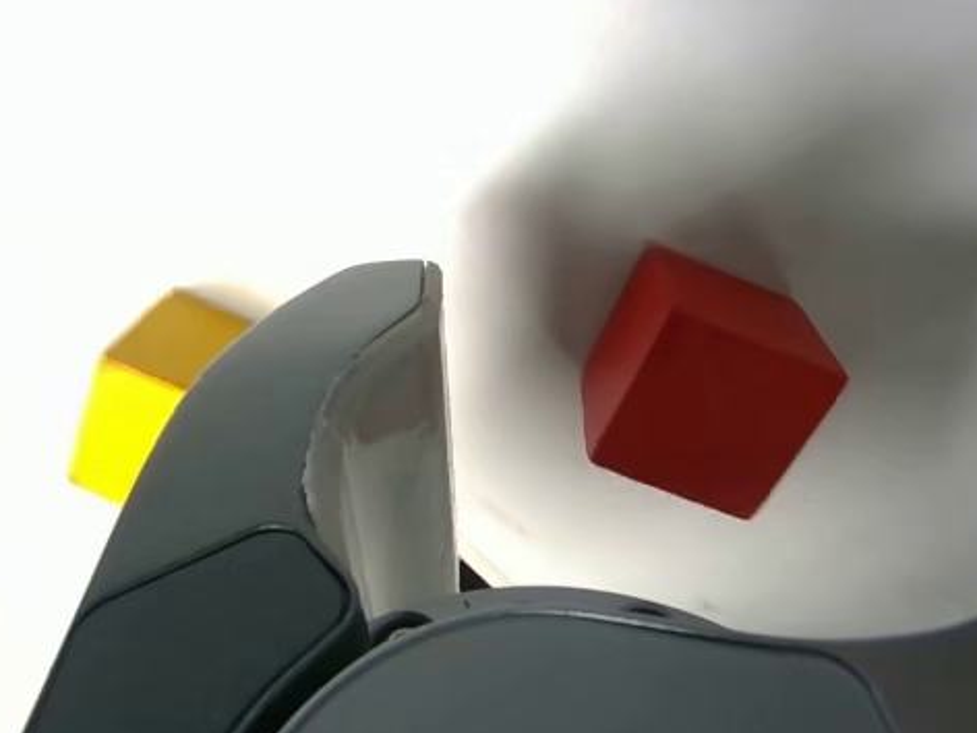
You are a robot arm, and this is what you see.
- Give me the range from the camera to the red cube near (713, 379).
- Roughly 16.6cm
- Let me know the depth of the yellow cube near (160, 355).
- Roughly 19.1cm
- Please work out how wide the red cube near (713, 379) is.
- Roughly 5.3cm
